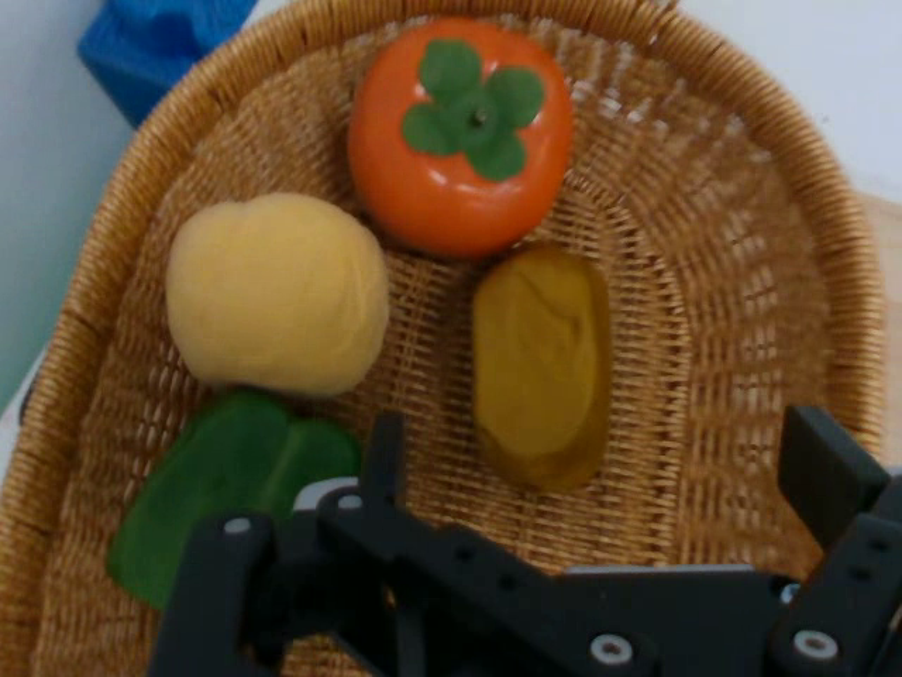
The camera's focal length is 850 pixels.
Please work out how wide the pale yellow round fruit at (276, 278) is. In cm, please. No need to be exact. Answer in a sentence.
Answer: I'd put it at 8 centimeters.
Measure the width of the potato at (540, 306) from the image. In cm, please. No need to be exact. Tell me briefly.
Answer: About 5 centimeters.
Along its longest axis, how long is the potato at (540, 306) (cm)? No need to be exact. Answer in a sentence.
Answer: It's about 9 centimeters long.
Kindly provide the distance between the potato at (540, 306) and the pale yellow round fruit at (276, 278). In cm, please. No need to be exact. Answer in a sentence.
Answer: It comes to 9 centimeters.
